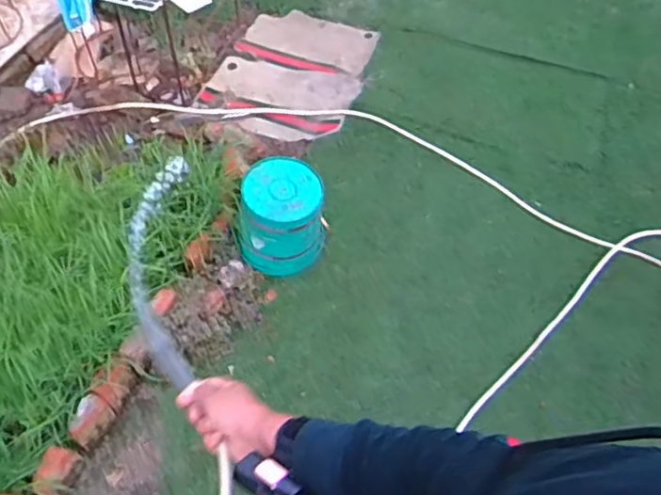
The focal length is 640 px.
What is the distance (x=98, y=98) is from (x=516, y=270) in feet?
5.15

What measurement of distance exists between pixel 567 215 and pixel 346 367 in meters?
0.93

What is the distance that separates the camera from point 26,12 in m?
2.44

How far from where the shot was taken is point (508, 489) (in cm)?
33.7

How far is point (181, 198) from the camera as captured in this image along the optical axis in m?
1.85

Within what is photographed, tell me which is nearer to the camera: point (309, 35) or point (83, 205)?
point (83, 205)

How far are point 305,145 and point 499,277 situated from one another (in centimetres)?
80.9

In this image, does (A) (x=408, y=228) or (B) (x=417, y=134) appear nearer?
(A) (x=408, y=228)

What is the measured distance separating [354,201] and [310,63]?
2.347 feet

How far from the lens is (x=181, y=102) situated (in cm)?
230.3

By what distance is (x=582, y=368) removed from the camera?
1772 mm

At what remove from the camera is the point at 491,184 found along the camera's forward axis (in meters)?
2.16

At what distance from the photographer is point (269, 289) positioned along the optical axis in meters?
1.86

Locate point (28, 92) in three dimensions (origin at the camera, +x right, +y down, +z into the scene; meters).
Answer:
(-1.099, -0.564, 2.319)

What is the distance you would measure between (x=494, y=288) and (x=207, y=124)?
1073 millimetres

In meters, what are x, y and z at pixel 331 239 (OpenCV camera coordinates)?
(0.004, -0.025, 1.977)

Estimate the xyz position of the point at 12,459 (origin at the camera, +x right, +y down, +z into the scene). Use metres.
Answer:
(-0.725, 0.485, 1.452)

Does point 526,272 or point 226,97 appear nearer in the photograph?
point 526,272

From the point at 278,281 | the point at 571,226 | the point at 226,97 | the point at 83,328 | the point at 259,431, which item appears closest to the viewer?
the point at 259,431

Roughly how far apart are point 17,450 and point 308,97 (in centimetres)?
150.9

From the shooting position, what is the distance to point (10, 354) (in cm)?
156.9

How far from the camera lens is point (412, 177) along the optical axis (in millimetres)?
2175

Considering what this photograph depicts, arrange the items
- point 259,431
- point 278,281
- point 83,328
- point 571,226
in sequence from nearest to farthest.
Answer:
point 259,431, point 83,328, point 278,281, point 571,226
